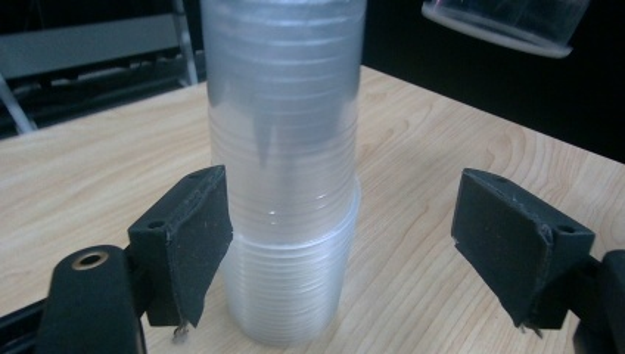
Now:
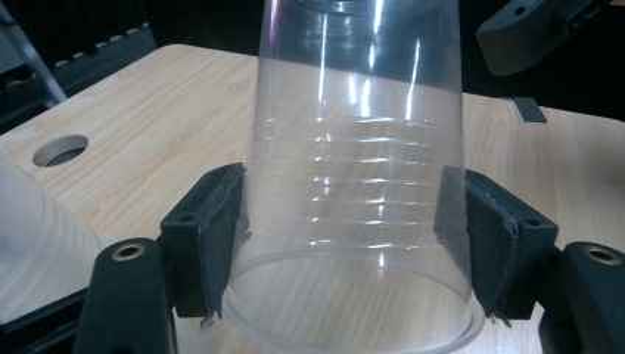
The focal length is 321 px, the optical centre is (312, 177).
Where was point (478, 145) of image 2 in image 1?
[608, 202]
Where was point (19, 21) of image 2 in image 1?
[187, 12]
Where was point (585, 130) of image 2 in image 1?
out of view
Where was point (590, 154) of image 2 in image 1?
out of view
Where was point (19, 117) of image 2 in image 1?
[157, 86]
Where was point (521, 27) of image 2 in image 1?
out of view
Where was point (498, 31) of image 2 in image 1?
moved
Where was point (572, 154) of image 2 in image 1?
out of view
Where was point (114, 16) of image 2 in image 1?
hidden
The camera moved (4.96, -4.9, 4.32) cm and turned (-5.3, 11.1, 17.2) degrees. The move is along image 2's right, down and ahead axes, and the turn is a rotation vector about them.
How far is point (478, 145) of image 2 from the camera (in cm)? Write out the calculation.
Match in image 1: (608, 202)
Lens distortion: small
Corrected for the turn = (608, 202) rotated by (5.3, -11.1, -17.2) degrees = (503, 103)
Parallax in y = 103 - 145 = -42 px
Pixels from centre = 103 - 177 = -74 px
Depth = (focal length × move down - pixels from centre × move ahead) / parallax = (321 × (-4.9) - (-74) × 4.32) / (-42) = (-1572.9 - (-319.68)) / (-42) = -1253.22 / (-42) = 29.8 cm
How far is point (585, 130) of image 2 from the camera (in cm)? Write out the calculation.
Match in image 1: out of view, so can't triangulate
Depth by eye ≈ 30.6 cm
